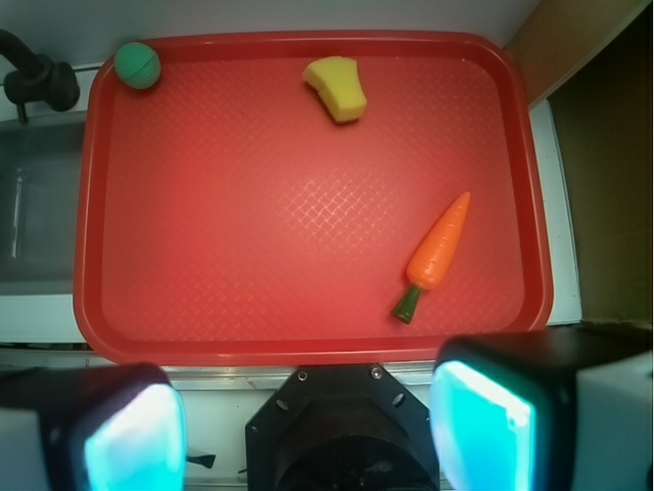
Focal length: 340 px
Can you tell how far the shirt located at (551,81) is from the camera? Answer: I can't spot any shirt.
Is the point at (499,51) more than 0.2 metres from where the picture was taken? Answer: Yep.
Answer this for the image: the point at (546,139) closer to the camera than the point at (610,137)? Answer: Nope.
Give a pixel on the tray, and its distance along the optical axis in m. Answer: (308,339), 0.292 metres
